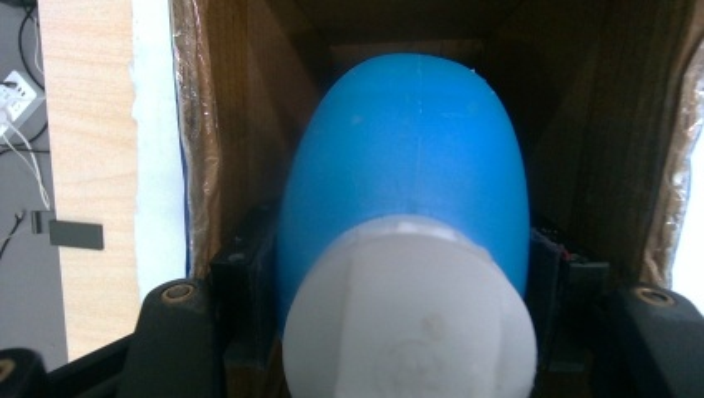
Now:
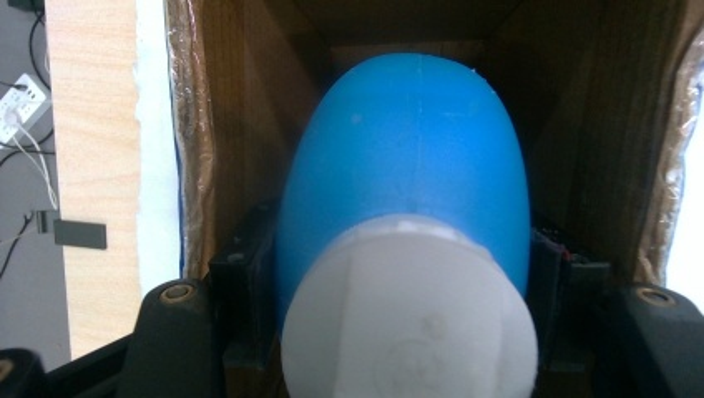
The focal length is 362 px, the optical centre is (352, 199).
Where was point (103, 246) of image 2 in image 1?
[100, 246]
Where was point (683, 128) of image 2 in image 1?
[689, 131]
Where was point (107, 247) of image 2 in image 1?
[104, 248]
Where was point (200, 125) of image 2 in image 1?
[205, 127]
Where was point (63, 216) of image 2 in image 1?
[59, 216]
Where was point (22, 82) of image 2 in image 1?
[11, 79]
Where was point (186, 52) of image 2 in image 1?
[192, 54]
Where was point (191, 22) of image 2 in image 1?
[197, 24]
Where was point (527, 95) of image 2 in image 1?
[528, 94]
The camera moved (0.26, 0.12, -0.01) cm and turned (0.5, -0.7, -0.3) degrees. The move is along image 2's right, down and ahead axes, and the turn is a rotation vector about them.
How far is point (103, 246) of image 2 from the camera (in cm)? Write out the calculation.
In image 1: (100, 246)
Lens distortion: small
Corrected for the turn = (100, 246) rotated by (-0.5, 0.7, 0.3) degrees = (106, 248)
Parallax in x = 106 - 103 = 3 px, too small to triangulate
Estimated depth: about 28.7 cm
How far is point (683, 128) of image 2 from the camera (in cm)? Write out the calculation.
In image 1: (689, 131)
Lens distortion: small
Corrected for the turn = (689, 131) rotated by (-0.5, 0.7, 0.3) degrees = (697, 135)
Parallax in x = 697 - 683 = 14 px
Pixels from centre = 697 - 352 = 345 px
Depth = (focal length * move right - pixels from centre * move ahead) / parallax = (362 * 0.26 - 345 * (-0.01)) / 14 = (94.12 - (-3.45)) / 14 = 97.57 / 14 = 7.0 cm
